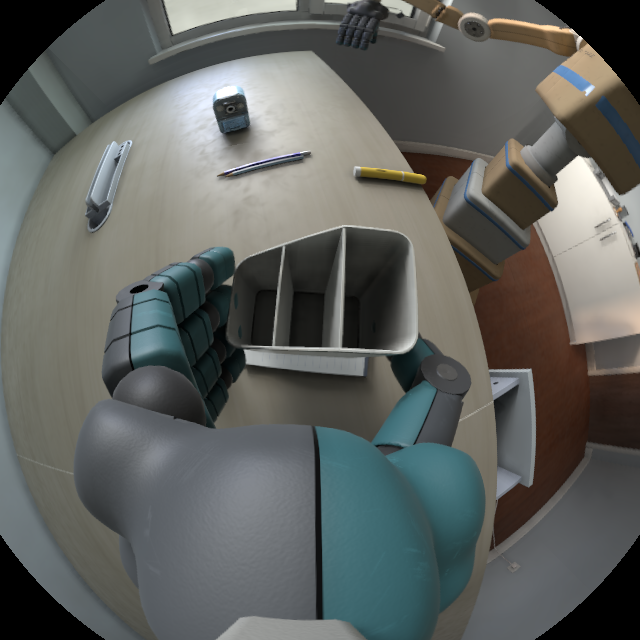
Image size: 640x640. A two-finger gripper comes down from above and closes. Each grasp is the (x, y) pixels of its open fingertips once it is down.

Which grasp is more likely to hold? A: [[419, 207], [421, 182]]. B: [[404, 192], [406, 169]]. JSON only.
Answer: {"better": "B", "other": "finger_hits_object"}

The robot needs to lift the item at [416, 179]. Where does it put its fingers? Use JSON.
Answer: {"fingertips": [[374, 187], [385, 167]]}

